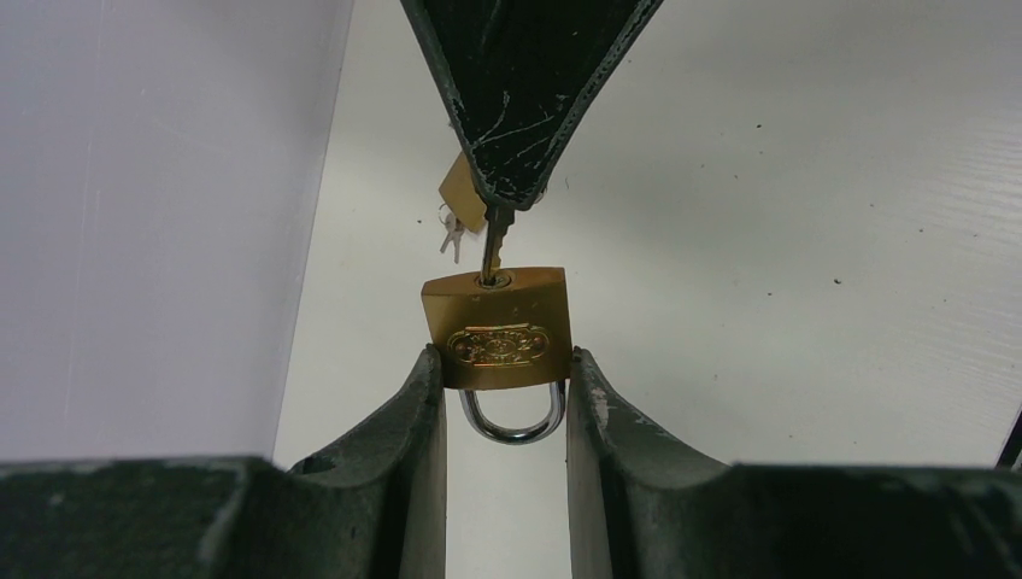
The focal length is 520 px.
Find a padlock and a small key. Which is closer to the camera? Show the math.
Padlock: at (498, 325), depth ≈ 12.9 cm
Small key: at (452, 223), depth ≈ 51.4 cm
Depths: 12.9 < 51.4
Closer to the camera: padlock
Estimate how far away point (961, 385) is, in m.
0.270
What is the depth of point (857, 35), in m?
0.303
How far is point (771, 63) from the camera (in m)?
0.333
